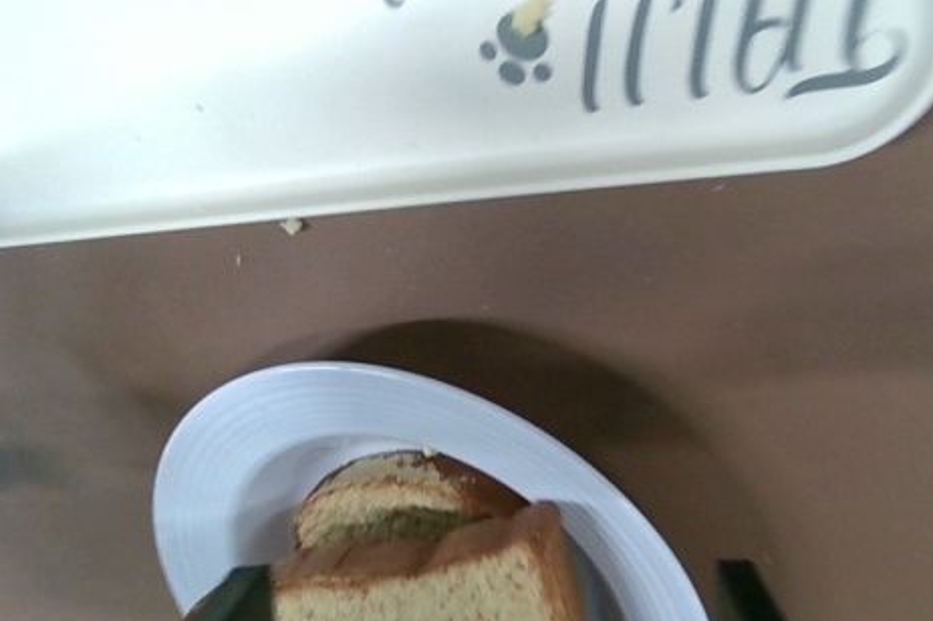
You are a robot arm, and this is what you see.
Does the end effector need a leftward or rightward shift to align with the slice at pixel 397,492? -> Left.
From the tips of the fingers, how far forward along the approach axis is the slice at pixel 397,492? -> 10cm.
